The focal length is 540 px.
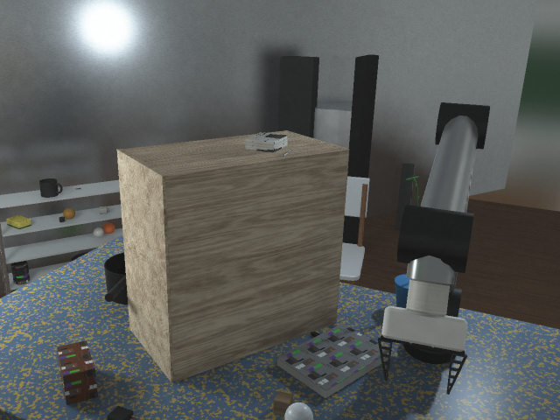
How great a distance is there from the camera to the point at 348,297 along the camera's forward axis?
1619 millimetres

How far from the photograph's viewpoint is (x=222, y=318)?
4.070 ft

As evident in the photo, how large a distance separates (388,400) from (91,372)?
639mm

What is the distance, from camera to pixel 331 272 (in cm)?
140.6

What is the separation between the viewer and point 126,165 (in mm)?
1217

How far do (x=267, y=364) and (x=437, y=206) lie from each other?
1.993 feet

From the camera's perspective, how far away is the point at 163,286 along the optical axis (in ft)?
3.78

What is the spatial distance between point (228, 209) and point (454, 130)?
50.8 cm

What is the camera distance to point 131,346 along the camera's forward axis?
4.400ft

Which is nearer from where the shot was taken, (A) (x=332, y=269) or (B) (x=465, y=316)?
(A) (x=332, y=269)

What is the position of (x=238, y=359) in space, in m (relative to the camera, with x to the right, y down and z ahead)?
(-0.101, 0.361, 1.306)

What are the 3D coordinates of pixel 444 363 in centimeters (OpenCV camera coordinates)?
(39.8, 37.2, 132.0)

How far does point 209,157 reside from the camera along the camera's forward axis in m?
1.20

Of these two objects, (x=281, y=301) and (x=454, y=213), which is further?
(x=281, y=301)

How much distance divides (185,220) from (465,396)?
0.72 meters

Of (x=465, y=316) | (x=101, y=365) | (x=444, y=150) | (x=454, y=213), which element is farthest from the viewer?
(x=465, y=316)

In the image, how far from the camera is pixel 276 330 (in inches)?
53.27
